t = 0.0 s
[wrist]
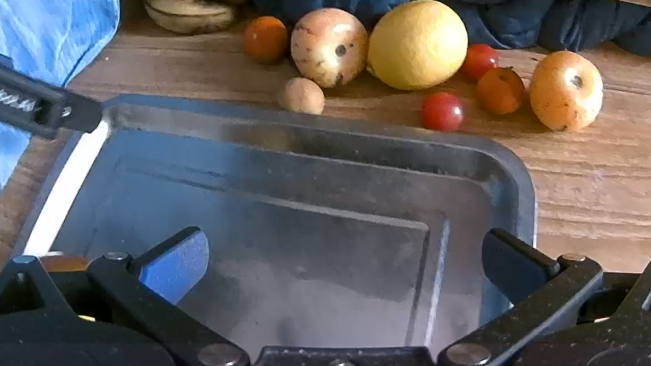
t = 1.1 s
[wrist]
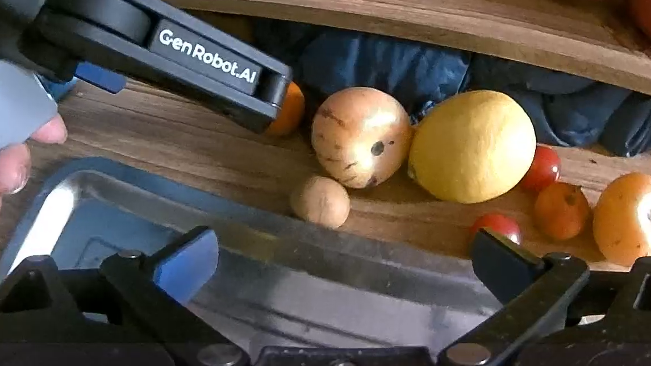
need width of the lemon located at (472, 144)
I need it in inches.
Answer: Roughly 2.1 inches.
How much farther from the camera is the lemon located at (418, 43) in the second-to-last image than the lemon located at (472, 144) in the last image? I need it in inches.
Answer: 2.1 inches.
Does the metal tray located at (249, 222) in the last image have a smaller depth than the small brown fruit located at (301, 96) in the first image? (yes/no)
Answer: Yes.
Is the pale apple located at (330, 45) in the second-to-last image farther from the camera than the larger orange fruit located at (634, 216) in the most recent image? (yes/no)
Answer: Yes.
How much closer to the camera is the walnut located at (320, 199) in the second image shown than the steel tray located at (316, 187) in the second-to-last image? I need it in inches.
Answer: 1.6 inches.
